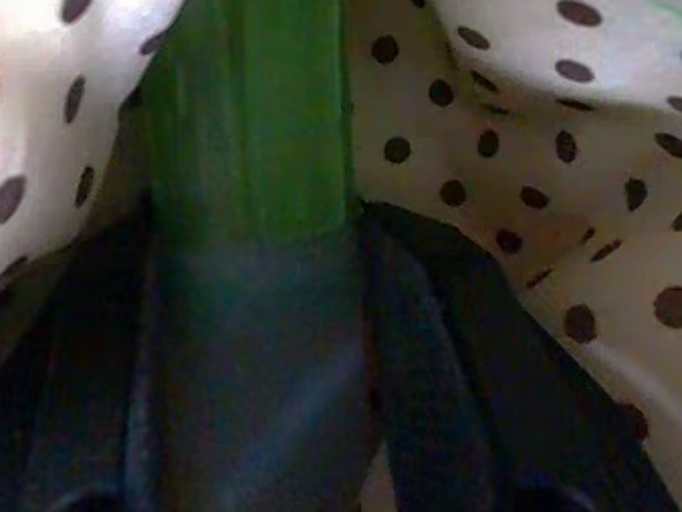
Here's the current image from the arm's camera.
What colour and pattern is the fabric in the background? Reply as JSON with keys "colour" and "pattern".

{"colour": "cream", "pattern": "dark polka dots"}

In this picture, how far from the camera is the spot at (x=247, y=99)?

3.3 inches

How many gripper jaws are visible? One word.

Two

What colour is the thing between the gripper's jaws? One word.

Green

